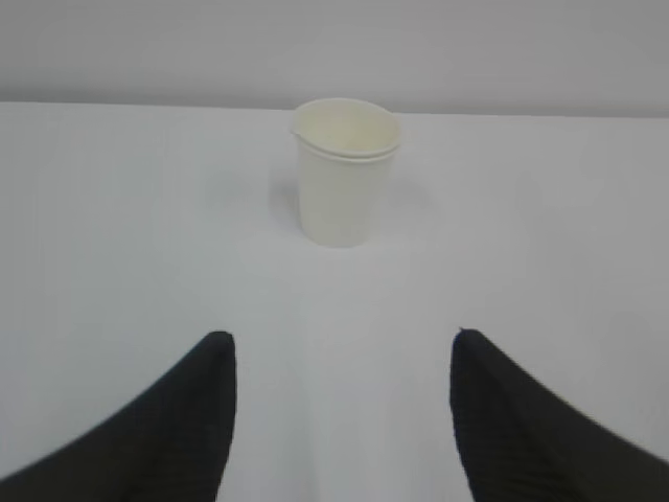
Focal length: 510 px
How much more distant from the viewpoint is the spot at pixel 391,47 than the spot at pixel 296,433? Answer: 25.4cm.
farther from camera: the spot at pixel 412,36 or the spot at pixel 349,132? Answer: The farther one is the spot at pixel 412,36.
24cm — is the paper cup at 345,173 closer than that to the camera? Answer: No.
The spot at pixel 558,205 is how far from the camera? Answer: About 43.3cm.
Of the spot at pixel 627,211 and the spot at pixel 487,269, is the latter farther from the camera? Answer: No.
